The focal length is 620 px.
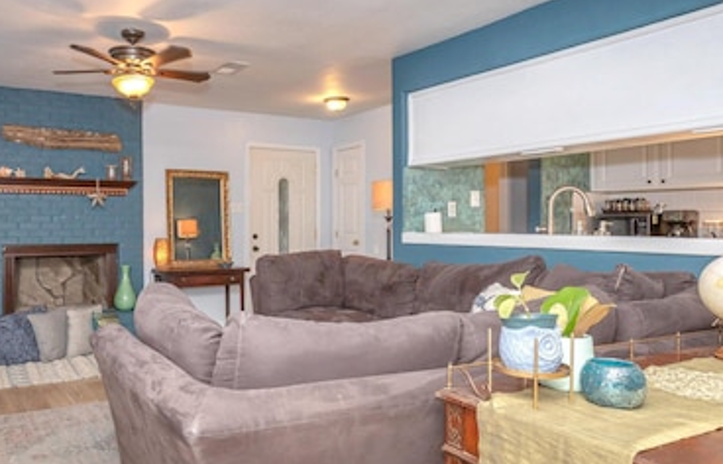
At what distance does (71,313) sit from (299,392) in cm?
463

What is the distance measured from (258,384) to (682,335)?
5.13ft

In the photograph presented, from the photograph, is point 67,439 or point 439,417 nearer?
point 439,417

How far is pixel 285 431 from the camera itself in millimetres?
1493

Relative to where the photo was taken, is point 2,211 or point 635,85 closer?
point 635,85

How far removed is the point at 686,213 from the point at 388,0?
3.76 metres

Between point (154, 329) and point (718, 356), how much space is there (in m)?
1.64

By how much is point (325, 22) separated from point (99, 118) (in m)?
3.11

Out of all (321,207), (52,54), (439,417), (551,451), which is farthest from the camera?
(321,207)

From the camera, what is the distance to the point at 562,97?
402cm

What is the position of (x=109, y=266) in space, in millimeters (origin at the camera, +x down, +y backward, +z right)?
(358, -6110, -2637)

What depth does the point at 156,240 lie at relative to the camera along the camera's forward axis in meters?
6.44

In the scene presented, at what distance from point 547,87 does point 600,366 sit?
2982 mm

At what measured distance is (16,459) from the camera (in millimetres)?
2895

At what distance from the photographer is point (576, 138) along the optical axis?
3933 millimetres

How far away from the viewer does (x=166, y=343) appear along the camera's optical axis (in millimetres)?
1770

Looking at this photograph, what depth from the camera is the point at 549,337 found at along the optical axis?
1449 mm

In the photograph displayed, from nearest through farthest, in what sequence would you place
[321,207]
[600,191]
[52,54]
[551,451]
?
1. [551,451]
2. [52,54]
3. [600,191]
4. [321,207]

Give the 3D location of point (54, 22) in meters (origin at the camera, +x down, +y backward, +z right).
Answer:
(-1.37, -3.83, -2.01)

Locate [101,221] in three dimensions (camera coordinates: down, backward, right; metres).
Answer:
(-0.12, -6.10, -2.71)

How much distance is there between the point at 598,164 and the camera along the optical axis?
21.5ft

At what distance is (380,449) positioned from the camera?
165 centimetres

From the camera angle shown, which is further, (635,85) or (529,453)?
(635,85)
